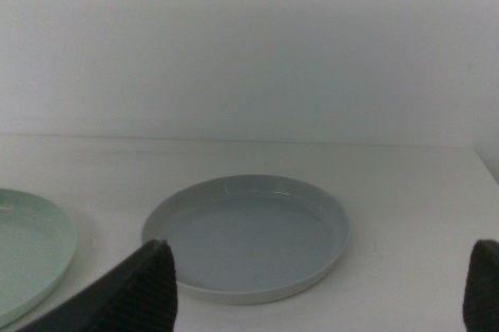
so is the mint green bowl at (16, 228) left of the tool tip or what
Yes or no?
yes
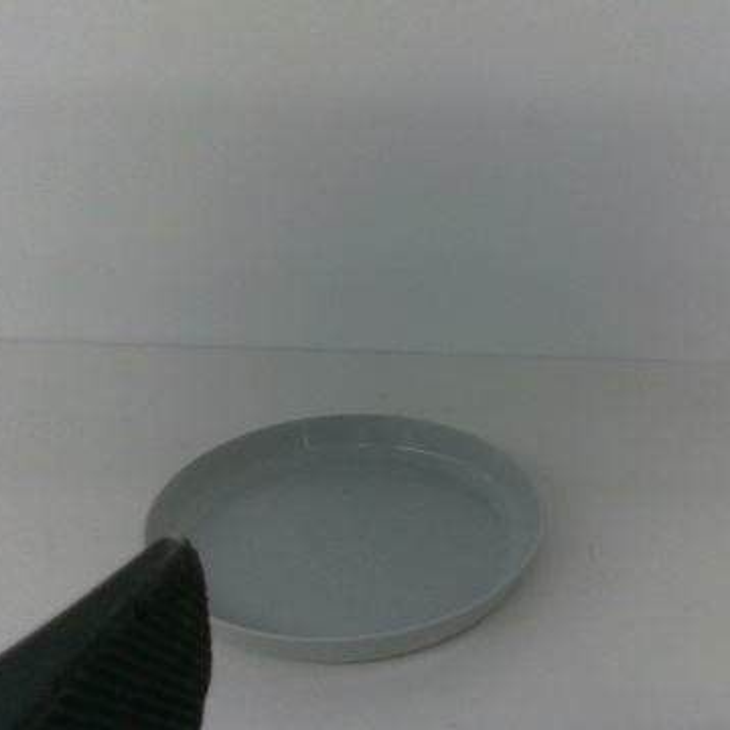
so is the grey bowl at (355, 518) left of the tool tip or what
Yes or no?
yes
